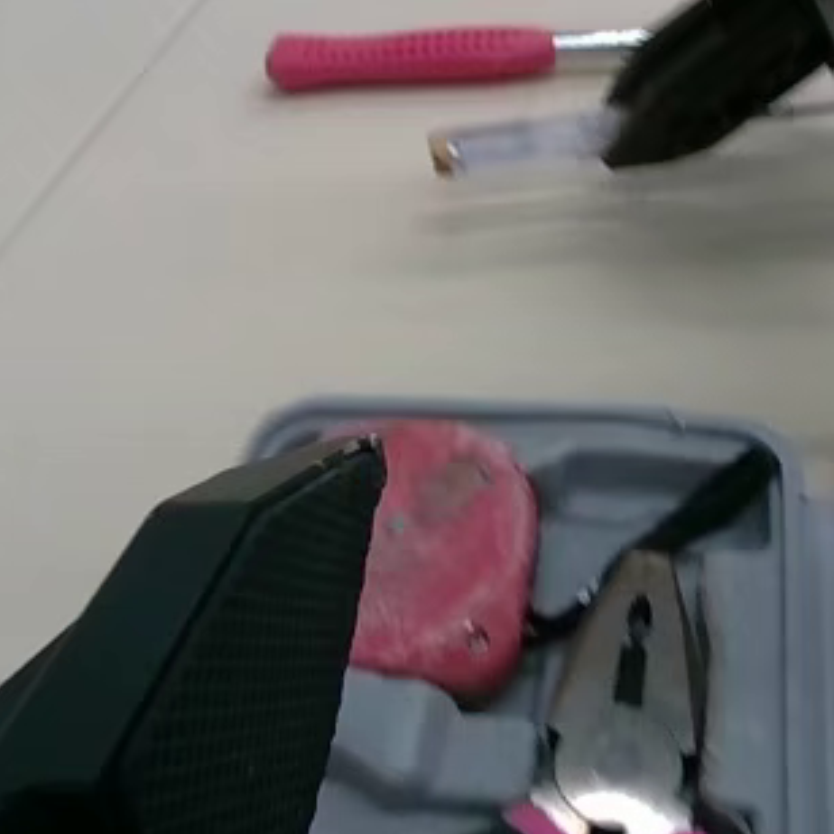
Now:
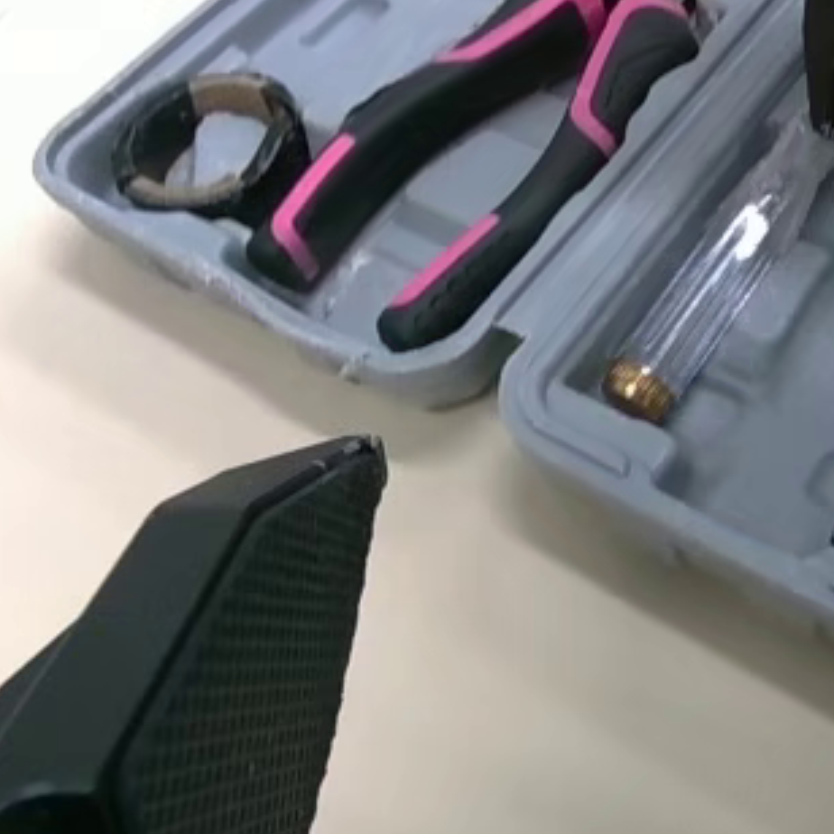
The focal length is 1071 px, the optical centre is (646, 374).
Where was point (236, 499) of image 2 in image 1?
on the gripper
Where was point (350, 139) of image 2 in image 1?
out of view
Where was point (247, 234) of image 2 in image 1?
out of view
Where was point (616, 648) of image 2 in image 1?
out of view
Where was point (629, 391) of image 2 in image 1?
out of view
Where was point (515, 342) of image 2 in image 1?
out of view
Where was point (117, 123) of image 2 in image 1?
out of view
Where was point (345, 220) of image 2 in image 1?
out of view
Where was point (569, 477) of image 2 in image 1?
out of view
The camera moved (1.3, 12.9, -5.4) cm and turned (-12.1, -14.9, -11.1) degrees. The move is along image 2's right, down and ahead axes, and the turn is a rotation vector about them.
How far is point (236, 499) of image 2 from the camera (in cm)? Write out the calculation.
Match in image 1: it moves with the camera, so can't triangulate
Depth by eye ≈ 7.8 cm
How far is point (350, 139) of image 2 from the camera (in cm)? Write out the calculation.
Match in image 1: out of view, so can't triangulate
Depth by eye ≈ 22.2 cm
